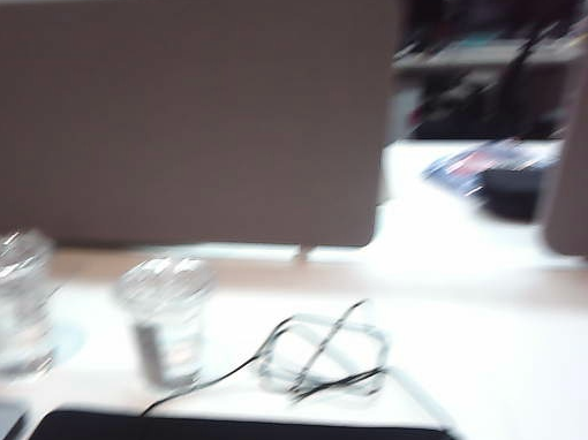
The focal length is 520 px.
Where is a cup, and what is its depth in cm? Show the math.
Pixel: (164, 293)
Opposite edges: (149, 379), (169, 258)
Apparent size = sqrt((169 - 149)**2 + (379 - 258)**2) = 123 px
Actual size ~ 11.7 cm
Distance = focal length * actual size / apparent size = 520 * 11.7 / 123 = 49.5 cm
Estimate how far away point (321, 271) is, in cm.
73.7
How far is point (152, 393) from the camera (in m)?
0.505
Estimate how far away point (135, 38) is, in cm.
64.7
